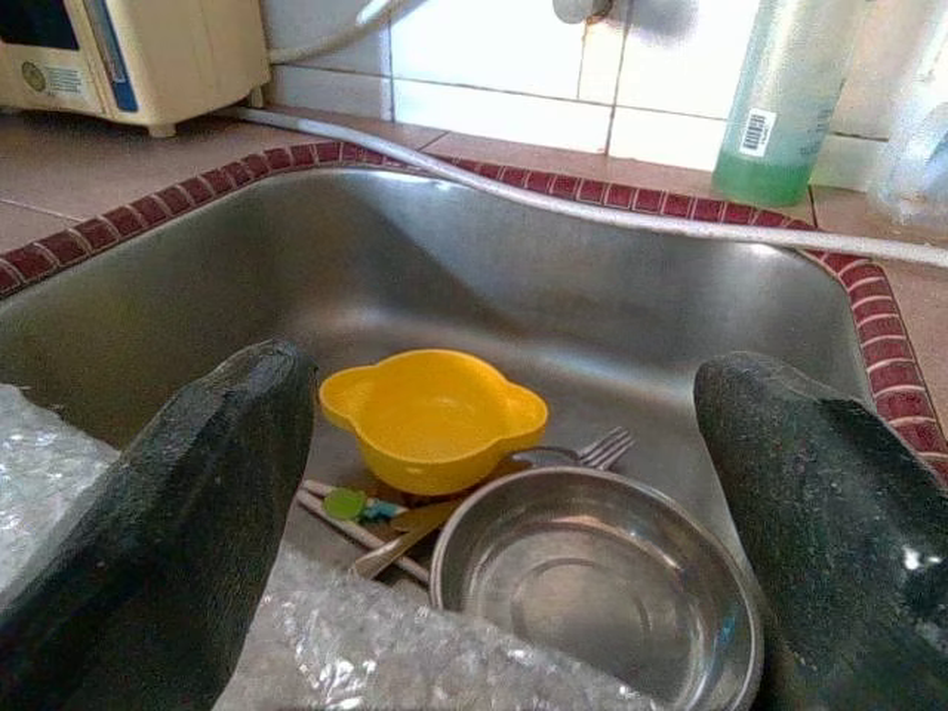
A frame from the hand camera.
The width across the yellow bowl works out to 11.5 centimetres.
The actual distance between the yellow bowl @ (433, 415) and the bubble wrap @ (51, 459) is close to 27.5 centimetres.
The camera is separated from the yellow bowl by 41.1 centimetres.
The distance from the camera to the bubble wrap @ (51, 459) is 14.9 centimetres.
